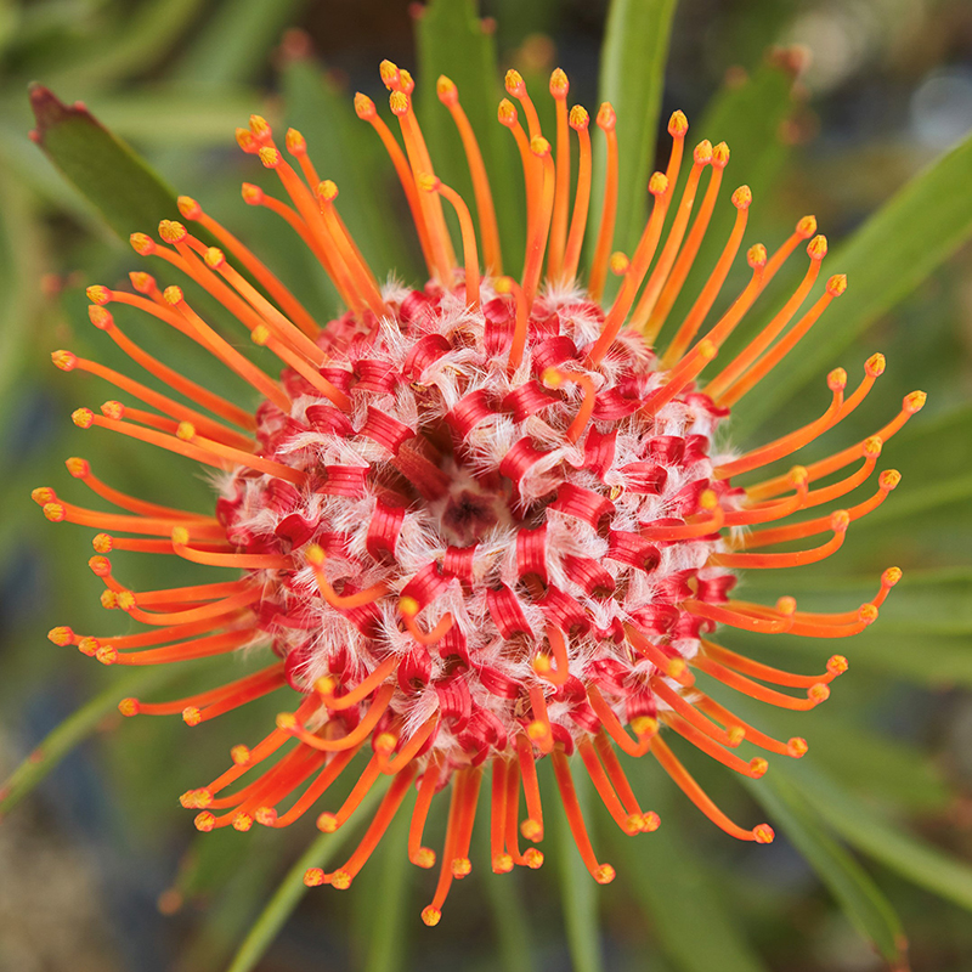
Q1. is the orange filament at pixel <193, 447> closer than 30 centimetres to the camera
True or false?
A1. true

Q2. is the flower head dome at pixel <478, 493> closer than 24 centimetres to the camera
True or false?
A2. true

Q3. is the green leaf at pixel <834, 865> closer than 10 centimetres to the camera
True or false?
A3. false

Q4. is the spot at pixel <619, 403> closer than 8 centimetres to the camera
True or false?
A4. false

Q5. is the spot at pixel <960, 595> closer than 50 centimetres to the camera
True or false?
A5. true

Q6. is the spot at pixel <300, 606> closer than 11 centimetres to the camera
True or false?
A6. false

